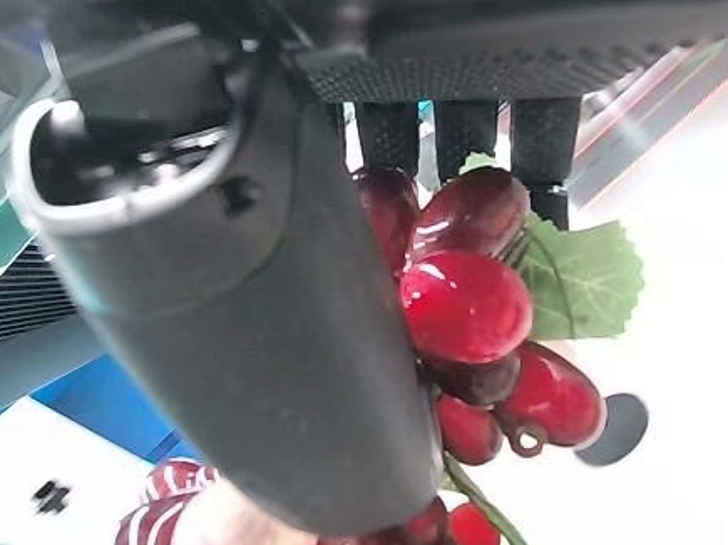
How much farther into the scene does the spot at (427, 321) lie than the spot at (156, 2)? 3.6 cm
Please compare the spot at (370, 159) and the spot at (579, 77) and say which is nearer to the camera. The spot at (579, 77)
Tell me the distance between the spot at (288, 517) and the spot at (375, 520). 1.4 cm
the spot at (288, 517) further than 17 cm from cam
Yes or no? No
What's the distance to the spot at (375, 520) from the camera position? 8.5 cm
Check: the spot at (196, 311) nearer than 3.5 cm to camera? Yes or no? No
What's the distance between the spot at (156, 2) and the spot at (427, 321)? 5.8 cm
